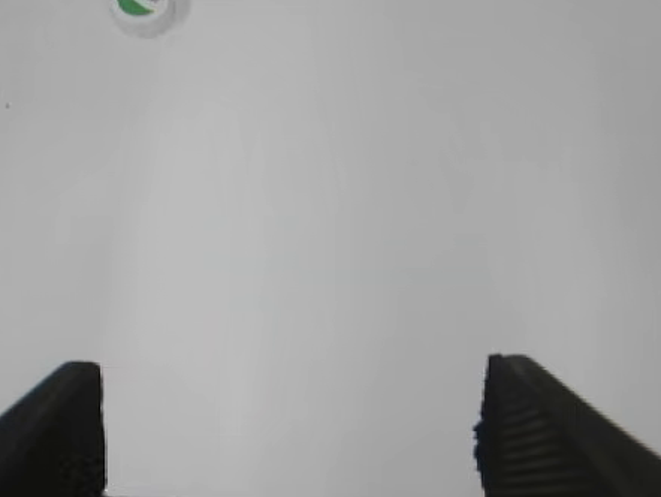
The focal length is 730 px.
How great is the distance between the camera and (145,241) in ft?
1.19

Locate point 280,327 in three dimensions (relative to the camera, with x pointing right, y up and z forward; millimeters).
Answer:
(-24, -38, 349)

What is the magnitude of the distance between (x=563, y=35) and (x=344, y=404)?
0.770 feet

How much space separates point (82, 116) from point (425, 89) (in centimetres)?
18.3

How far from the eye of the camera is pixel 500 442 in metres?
0.11

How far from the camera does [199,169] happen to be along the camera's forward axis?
14.81 inches

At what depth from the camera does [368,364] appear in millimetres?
345

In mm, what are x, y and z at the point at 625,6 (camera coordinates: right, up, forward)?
(163, 133, 417)

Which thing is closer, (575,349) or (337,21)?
(575,349)

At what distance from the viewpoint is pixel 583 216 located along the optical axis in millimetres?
374

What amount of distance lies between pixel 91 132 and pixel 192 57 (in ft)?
0.22

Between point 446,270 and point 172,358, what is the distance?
139 mm

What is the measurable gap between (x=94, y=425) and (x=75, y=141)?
29.7 cm

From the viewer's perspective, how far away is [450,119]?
39.1 centimetres

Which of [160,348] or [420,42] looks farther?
[420,42]

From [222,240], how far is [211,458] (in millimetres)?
105

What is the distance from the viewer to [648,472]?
0.09 metres

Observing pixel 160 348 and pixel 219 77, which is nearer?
pixel 160 348

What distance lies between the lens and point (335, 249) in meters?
0.36

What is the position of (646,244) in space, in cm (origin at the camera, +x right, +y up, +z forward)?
(15.5, 0.2, 36.9)

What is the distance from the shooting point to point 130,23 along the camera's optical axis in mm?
396
